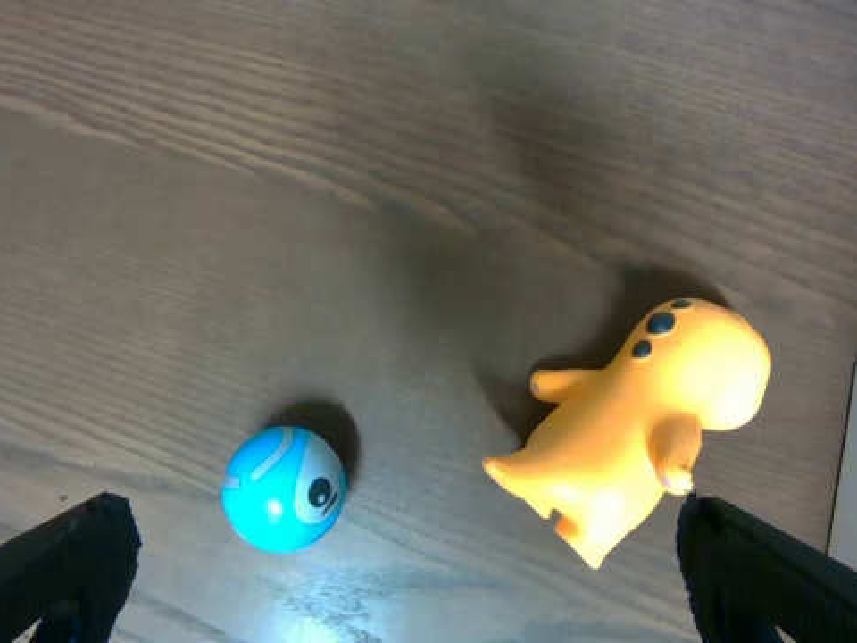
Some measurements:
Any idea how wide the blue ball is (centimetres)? 5.7 cm
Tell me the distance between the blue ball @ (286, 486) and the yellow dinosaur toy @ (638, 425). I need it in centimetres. 15.9 cm
